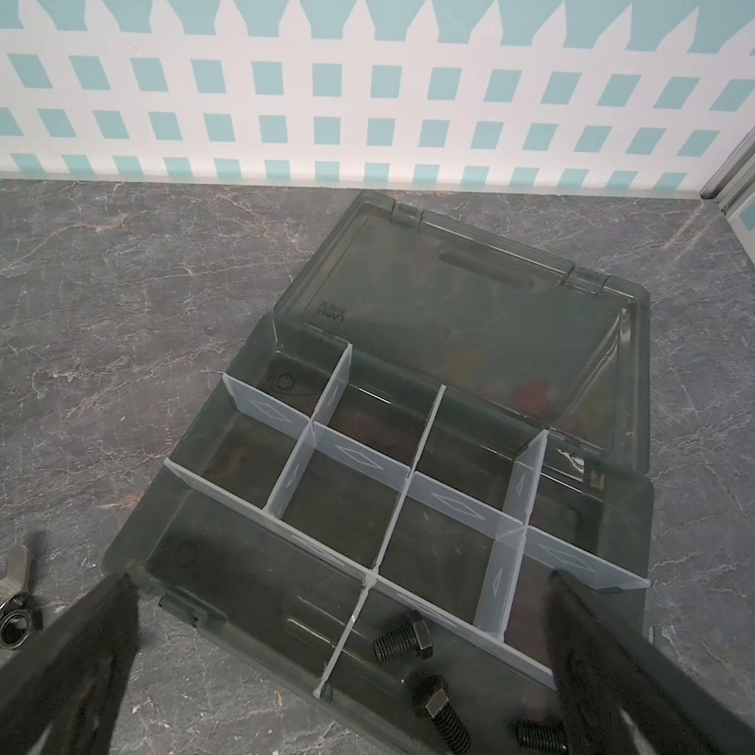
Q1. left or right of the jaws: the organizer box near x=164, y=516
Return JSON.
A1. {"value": "left"}

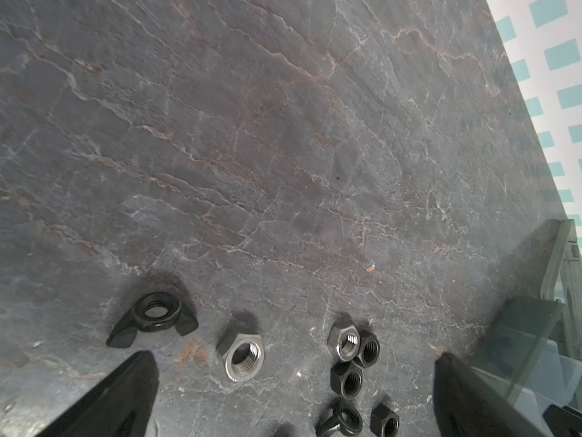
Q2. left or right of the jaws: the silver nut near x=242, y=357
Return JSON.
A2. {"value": "left"}

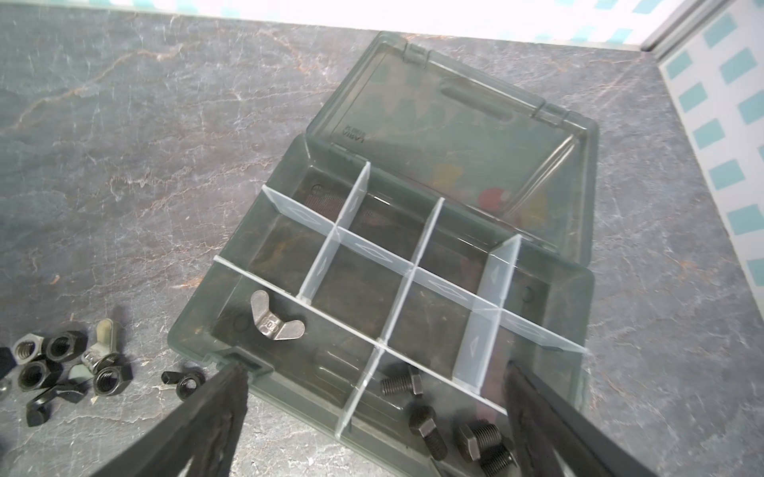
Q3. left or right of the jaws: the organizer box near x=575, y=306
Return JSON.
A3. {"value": "right"}

